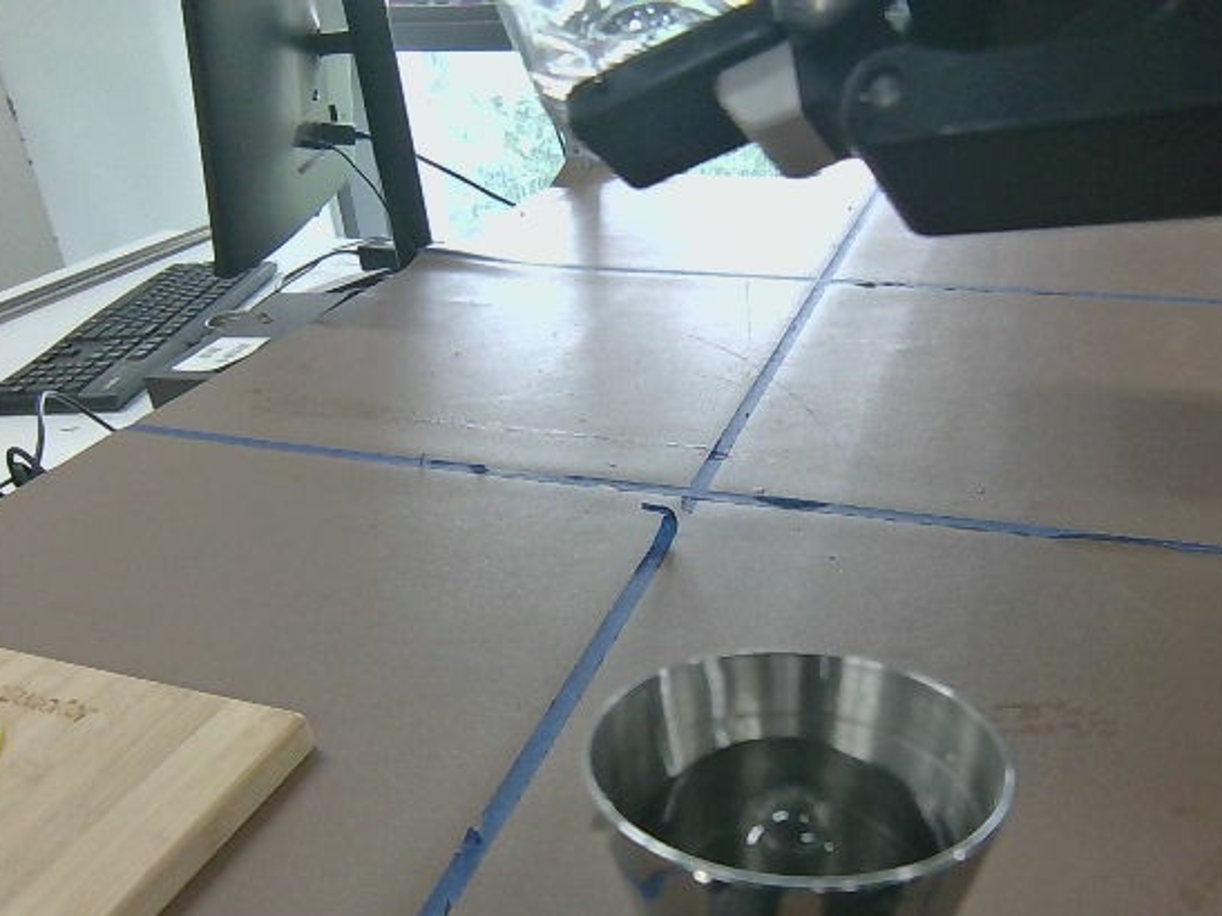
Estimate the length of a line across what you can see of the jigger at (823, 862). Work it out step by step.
Physical span ≈ 3.6 cm
Opposite edges: (617, 862), (977, 862)
Span in pixels = 977 − 617 = 360 px
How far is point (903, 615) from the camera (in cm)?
48.2
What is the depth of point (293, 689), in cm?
45.1
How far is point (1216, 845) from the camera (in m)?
0.36
